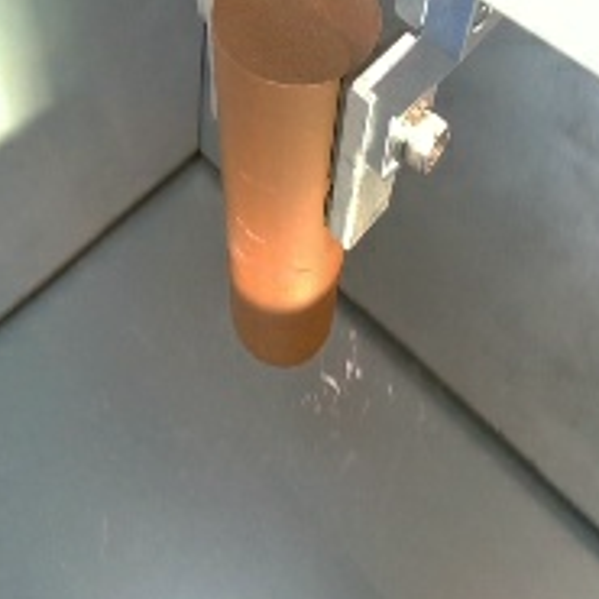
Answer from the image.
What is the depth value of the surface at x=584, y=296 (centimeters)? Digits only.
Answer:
26.5
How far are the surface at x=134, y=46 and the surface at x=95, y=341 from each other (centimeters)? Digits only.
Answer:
15.9
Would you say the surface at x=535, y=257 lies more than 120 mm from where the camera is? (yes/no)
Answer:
yes
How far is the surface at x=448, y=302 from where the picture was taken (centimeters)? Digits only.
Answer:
29.7
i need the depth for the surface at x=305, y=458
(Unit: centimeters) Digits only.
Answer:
28.8
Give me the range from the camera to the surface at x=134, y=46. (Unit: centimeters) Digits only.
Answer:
34.6
